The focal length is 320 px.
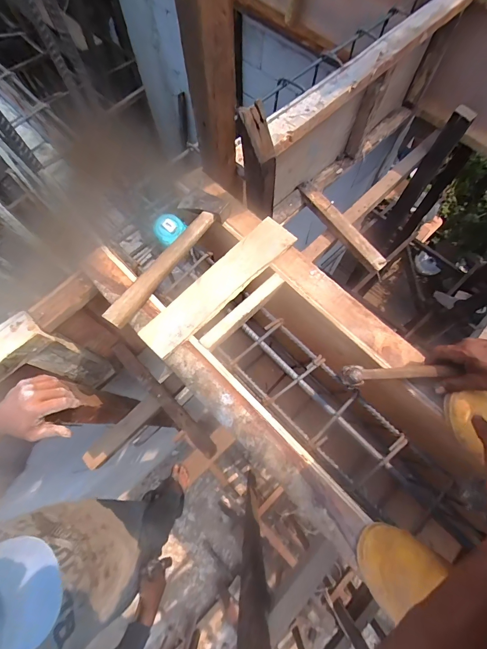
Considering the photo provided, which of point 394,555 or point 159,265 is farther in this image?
point 159,265

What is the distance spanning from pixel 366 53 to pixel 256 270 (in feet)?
2.250

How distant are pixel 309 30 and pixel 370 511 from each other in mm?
1780

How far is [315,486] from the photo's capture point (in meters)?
0.498

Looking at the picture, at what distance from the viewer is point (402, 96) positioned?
3.890 feet

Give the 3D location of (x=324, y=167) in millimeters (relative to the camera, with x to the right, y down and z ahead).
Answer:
(295, -578, 1150)

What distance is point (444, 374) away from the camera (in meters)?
0.514

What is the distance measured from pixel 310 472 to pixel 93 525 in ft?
2.247

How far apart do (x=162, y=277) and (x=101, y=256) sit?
14.2cm

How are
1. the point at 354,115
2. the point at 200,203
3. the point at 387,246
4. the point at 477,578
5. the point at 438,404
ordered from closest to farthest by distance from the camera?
the point at 477,578 < the point at 438,404 < the point at 200,203 < the point at 354,115 < the point at 387,246

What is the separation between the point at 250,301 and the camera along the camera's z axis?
60.1 cm

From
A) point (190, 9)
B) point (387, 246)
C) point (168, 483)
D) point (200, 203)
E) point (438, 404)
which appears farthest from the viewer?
point (387, 246)

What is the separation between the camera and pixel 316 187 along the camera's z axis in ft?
3.599

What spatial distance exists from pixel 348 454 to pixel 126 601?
0.735 meters

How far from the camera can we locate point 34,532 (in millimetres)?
737

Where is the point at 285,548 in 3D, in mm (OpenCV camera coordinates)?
(220, 1185, 1738)

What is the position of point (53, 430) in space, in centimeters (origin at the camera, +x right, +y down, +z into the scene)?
(-32.8, 18.2, 55.6)

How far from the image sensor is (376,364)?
558 millimetres

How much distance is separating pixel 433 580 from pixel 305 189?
102.5 centimetres

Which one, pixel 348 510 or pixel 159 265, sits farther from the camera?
pixel 159 265

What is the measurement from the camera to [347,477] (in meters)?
0.551

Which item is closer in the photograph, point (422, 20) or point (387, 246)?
point (422, 20)

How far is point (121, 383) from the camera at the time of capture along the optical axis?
1.154 m
